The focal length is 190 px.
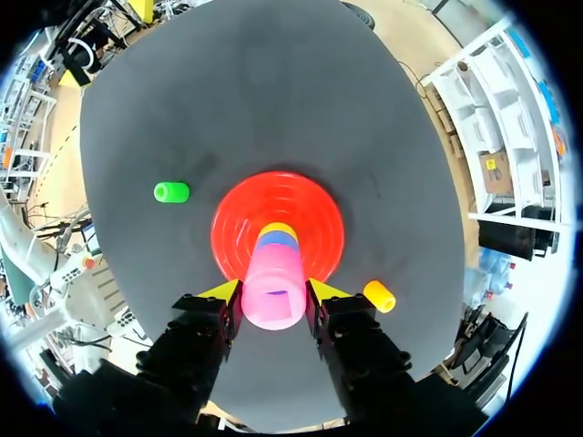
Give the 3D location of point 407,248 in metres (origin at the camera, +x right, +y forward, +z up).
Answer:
(0.204, 0.258, -0.057)

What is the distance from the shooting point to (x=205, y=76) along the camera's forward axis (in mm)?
233

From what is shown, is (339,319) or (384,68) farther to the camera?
(384,68)

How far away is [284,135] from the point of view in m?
0.24

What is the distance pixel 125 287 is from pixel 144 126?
0.30 m

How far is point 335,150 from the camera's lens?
0.25 metres

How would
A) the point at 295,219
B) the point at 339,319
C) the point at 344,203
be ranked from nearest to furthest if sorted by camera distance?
the point at 339,319
the point at 295,219
the point at 344,203

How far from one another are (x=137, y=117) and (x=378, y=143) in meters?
0.40

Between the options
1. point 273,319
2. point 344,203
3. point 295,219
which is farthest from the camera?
point 344,203

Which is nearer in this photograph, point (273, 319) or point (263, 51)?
point (273, 319)

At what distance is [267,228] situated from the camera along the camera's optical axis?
219 millimetres

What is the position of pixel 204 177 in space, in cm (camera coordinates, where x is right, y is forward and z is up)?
(-10.4, 24.6, 4.7)

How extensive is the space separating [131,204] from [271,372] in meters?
0.39

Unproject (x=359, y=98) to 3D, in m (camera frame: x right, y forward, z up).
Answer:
(0.120, 0.240, 0.175)

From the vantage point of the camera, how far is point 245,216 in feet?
0.75

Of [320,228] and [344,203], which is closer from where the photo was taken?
[320,228]

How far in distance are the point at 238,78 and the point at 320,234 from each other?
0.26 meters

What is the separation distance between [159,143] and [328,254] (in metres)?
0.29

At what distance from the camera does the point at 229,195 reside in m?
0.23

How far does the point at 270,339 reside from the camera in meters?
0.27

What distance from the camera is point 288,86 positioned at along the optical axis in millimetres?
238

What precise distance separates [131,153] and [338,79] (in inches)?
14.01

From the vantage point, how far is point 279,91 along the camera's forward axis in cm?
23.8
